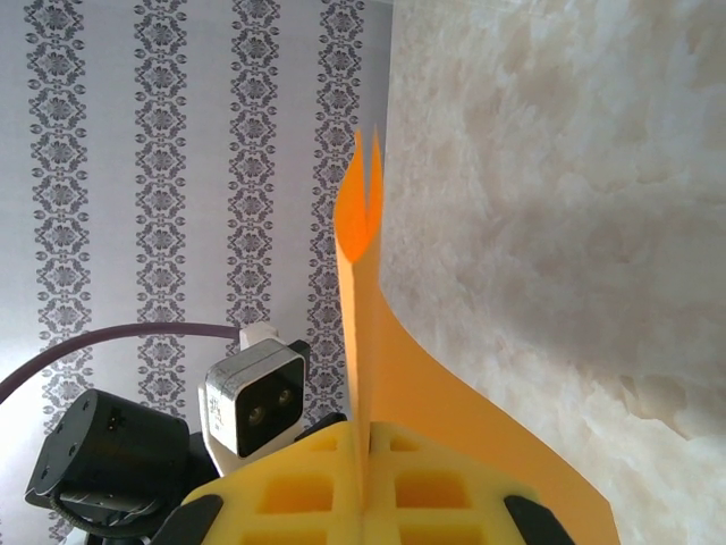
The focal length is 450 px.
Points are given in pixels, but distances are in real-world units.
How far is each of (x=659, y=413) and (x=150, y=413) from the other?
0.923 feet

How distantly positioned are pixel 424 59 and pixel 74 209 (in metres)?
0.535

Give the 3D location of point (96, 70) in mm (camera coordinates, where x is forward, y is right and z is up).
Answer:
(627, -379, 293)

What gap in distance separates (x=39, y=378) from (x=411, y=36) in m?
0.736

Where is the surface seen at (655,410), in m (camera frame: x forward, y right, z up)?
(0.233, 0.154, -0.070)

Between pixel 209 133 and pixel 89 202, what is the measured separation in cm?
20.2

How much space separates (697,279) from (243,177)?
619mm

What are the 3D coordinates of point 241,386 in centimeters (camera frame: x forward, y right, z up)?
(19.6, -5.4, -4.8)

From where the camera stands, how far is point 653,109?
23.7 centimetres

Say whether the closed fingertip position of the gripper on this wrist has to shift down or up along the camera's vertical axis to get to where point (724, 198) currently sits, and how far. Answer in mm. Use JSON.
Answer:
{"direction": "up", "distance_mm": 71}

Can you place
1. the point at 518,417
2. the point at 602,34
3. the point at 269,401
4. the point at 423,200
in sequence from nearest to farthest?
1. the point at 269,401
2. the point at 602,34
3. the point at 518,417
4. the point at 423,200

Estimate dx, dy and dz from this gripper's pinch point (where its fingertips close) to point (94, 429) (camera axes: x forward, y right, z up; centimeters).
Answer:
(13.3, -13.8, -4.3)

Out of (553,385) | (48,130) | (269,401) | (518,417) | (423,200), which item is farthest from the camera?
(48,130)

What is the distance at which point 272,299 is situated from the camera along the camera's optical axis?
0.738 m

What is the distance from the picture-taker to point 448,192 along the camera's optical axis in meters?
0.478

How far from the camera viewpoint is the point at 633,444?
24.6 centimetres

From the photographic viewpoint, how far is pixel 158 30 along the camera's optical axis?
2.096 ft

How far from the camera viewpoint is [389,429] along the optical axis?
0.085 metres

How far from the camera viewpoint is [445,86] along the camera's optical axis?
492 millimetres

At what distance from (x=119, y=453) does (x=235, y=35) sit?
63.2 centimetres

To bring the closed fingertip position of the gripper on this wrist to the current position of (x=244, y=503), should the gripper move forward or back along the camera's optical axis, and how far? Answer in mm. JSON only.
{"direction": "back", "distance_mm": 31}

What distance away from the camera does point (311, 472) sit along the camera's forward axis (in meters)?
0.071

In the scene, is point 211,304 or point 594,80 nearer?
point 594,80

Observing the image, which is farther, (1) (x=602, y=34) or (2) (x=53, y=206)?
(2) (x=53, y=206)

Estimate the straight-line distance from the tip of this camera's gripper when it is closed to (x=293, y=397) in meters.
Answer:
0.140

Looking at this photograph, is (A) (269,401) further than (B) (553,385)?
No

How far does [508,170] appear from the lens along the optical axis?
1.211ft
